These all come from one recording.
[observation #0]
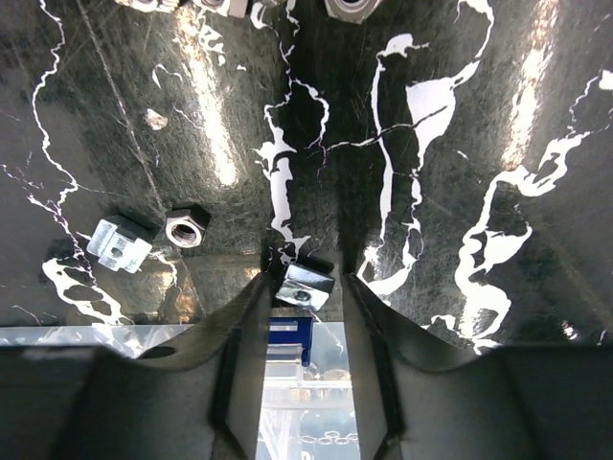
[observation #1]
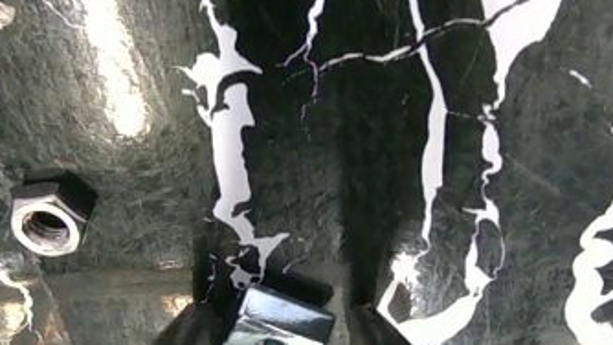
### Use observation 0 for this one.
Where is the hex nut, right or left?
left

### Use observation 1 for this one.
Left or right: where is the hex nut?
left

